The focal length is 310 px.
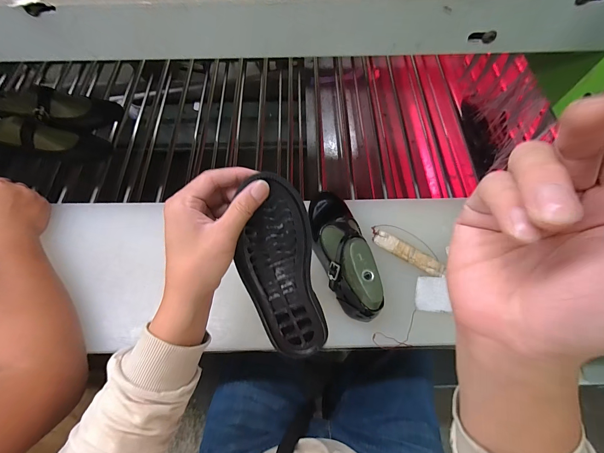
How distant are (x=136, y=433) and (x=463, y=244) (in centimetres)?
32.8

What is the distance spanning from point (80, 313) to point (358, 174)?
0.793 metres

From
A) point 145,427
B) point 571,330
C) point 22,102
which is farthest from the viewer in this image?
point 22,102

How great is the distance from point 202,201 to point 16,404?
0.284 m

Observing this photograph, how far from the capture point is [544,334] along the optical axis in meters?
0.153

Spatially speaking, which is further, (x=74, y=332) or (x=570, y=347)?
(x=74, y=332)

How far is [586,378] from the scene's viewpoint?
0.433m

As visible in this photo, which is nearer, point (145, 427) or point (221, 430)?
point (145, 427)

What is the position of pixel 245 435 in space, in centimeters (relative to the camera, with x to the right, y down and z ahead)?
(-8.9, 33.1, 49.1)

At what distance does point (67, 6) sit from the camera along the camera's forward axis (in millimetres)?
302

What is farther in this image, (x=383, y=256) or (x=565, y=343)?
(x=383, y=256)

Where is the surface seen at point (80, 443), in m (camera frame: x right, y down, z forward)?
(-0.204, 0.200, 0.286)

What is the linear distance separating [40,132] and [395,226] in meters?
0.709

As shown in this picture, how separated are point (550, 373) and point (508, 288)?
4.8 centimetres

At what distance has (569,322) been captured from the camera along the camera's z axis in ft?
0.475

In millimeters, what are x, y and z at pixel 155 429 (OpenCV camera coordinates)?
(-142, 197, 301)

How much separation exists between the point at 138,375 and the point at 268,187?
0.219 metres

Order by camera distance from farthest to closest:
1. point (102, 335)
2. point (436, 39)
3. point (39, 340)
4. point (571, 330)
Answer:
point (102, 335), point (39, 340), point (436, 39), point (571, 330)

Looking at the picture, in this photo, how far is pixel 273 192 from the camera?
0.328 m

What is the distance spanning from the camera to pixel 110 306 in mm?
455

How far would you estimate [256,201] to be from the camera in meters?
0.318

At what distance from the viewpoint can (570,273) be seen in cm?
14.8

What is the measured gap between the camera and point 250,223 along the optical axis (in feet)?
1.105
